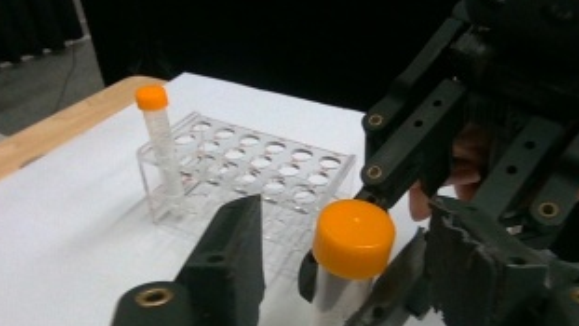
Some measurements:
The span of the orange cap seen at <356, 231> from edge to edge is 19 mm.
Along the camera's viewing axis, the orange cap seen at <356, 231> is 105 mm out.
